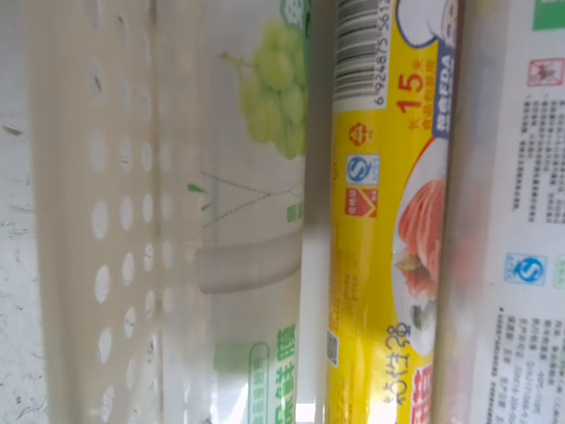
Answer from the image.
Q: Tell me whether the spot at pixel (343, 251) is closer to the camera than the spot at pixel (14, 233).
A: yes
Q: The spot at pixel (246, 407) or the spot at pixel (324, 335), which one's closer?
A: the spot at pixel (246, 407)
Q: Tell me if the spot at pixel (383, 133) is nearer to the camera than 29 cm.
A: yes
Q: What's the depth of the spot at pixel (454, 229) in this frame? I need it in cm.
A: 12.9 cm
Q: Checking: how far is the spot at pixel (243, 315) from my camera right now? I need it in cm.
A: 11.5 cm
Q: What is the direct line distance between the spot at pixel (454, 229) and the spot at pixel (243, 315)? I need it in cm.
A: 7.3 cm
